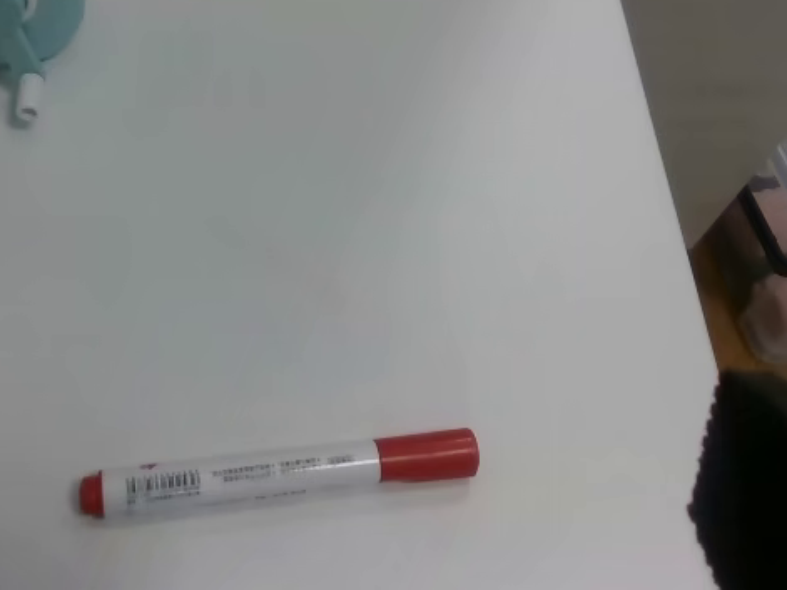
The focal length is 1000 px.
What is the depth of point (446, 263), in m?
0.429
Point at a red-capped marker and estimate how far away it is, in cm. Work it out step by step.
Location: (279, 473)
Edges: (78, 498), (478, 452)
Size in the image = sqrt((478 - 78)^2 + (498 - 452)^2) = 403 px
Real size ≈ 14.4 cm
Depth = focal length * real size / size in the image = 1000 * 14.4 / 403 = 35.7 cm
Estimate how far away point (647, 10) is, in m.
0.871
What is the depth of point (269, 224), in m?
0.434
